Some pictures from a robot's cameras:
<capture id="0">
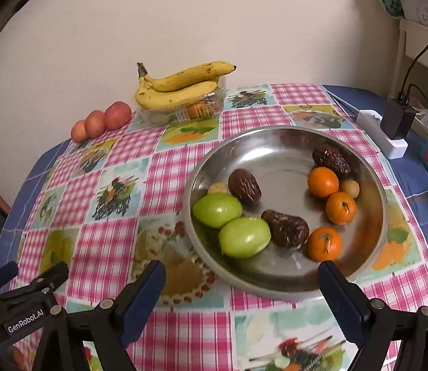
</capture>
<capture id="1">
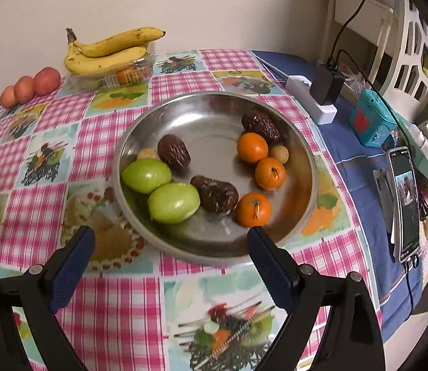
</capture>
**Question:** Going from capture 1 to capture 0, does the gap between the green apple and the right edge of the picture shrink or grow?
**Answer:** shrink

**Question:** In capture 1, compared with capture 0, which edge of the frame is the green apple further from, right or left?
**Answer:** right

